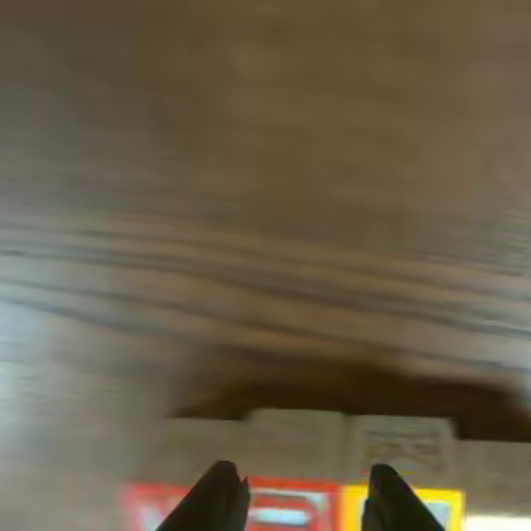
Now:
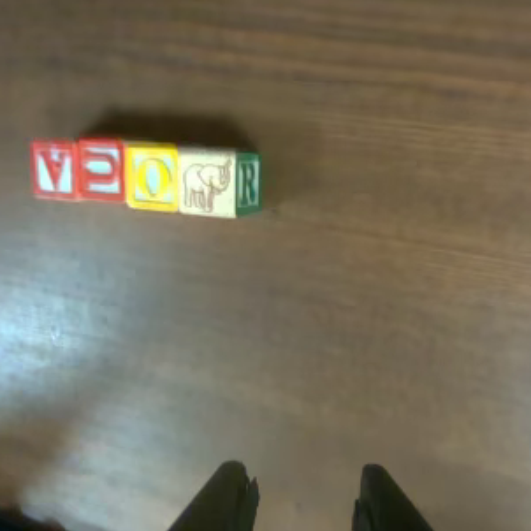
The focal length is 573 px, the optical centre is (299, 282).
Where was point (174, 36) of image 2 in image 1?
[167, 286]
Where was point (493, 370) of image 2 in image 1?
out of view
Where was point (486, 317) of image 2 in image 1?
out of view
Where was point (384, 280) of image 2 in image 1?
out of view
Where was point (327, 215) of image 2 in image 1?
out of view
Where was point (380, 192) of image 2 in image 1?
hidden
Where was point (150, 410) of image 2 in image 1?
out of view
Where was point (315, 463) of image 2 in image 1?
out of view
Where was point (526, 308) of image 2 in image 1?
out of view
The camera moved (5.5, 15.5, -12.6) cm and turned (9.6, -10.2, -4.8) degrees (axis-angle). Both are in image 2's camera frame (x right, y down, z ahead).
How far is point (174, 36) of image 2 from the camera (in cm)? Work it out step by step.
In image 1: (167, 286)
Lens distortion: small
Without the rotation = (167, 286) rotated by (-9.6, 10.2, 4.8) degrees = (266, 375)
Parallax in y = 375 - 36 = 339 px
Pixels from centre = 375 - 282 = 93 px
Depth = (focal length * move down - pixels from centre * move ahead) / parallax = (573 * 15.5 - 93 * (-12.6)) / 339 = (8881.5 - (-1171.8)) / 339 = 10053.3 / 339 = 29.7 cm
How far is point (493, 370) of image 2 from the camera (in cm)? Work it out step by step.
In image 1: out of view, so can't triangulate
Depth ≈ 27.5 cm
